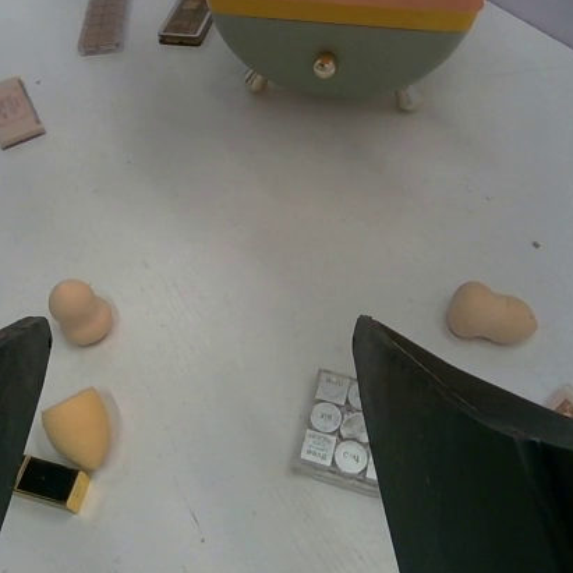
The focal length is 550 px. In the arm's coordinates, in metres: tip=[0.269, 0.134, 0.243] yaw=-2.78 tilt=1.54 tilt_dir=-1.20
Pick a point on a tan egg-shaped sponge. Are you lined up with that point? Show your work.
Tan egg-shaped sponge: pixel (75, 424)
Going straight down, the gripper lands at: (241, 527)
Error right in the image ≈ -0.102 m
Error up in the image ≈ 0.053 m
Image right, in the arm's axes = (cos(yaw), sin(yaw)) = (cos(-2.78), sin(-2.78)) = (-0.935, -0.354)
Image up, in the arm's axes = (-sin(yaw), cos(yaw)) = (0.354, -0.935)
Move = error right · image right + error up · image up = -0.102 · (-0.935, -0.354) + 0.053 · (0.354, -0.935) = (0.114, -0.013) m
Goal = tip + move = (0.269, 0.134) + (0.114, -0.013) = (0.383, 0.121) m
Distance to move = √(0.114² + (-0.013)²) = 0.115 m
Lined up (within 0.02 m)? 0.115 ≥ 0.02, so no
